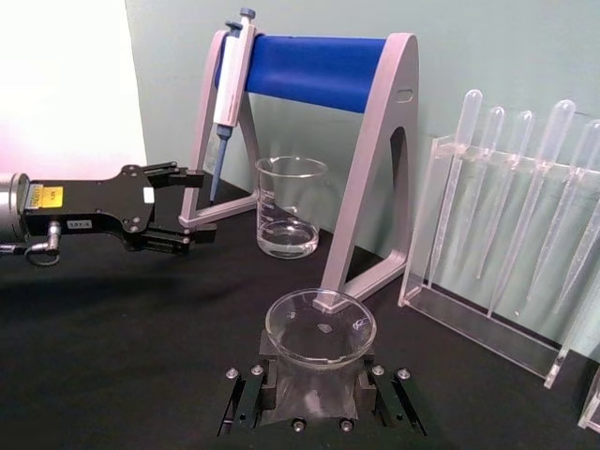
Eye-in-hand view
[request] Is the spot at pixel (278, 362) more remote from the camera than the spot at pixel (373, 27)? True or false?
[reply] false
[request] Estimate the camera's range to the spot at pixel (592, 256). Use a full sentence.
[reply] Measured from the camera, the spot at pixel (592, 256) is 332mm away.
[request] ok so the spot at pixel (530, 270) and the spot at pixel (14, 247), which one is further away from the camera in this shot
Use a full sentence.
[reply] Given the spot at pixel (530, 270) and the spot at pixel (14, 247), the farther one from the lens is the spot at pixel (530, 270).
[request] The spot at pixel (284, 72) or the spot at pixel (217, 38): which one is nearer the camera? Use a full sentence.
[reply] Looking at the spot at pixel (284, 72) and the spot at pixel (217, 38), the camera sits closer to the spot at pixel (284, 72).
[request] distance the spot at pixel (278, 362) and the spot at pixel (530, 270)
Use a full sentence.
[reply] The distance from the spot at pixel (278, 362) to the spot at pixel (530, 270) is 336mm.
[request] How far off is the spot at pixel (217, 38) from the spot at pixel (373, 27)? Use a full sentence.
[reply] The estimated distance from the spot at pixel (217, 38) to the spot at pixel (373, 27) is 202mm.
